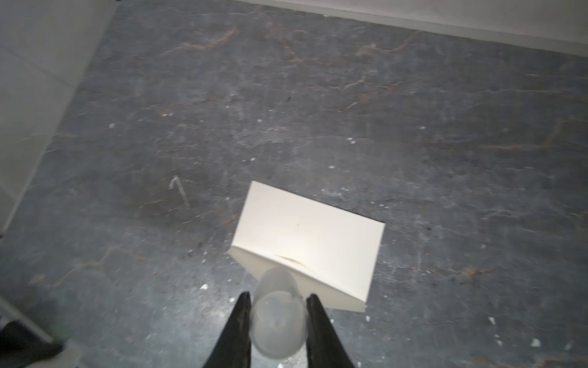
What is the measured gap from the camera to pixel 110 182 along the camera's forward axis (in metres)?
0.40

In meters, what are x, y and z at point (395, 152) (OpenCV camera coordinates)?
(0.157, -0.046, 0.342)

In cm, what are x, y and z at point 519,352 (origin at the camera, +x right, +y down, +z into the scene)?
(27.7, 19.3, 28.0)

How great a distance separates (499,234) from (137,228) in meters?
0.58

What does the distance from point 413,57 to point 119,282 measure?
633 mm

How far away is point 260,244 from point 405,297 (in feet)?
0.72

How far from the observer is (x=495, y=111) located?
335mm

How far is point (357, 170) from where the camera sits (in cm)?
34.3

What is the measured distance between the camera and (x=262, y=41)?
16.25 inches

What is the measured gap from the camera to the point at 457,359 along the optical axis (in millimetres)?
285

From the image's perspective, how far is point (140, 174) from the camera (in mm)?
394

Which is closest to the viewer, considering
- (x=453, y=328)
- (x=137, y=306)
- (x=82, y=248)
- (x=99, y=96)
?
(x=453, y=328)

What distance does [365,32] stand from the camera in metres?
0.39

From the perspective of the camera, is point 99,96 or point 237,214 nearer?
point 237,214

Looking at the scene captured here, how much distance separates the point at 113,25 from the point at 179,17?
18.6 cm

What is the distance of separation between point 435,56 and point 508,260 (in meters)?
0.30

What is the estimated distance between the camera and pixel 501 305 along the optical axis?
29.0 centimetres

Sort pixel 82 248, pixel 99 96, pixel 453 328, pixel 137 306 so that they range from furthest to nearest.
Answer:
pixel 99 96, pixel 82 248, pixel 137 306, pixel 453 328

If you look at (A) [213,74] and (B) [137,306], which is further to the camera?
(A) [213,74]

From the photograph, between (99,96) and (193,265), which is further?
(99,96)

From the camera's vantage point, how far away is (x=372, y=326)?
0.30 meters

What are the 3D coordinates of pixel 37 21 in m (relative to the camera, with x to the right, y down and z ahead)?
(-0.570, -0.341, 0.427)

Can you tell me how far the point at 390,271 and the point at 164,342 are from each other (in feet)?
1.22
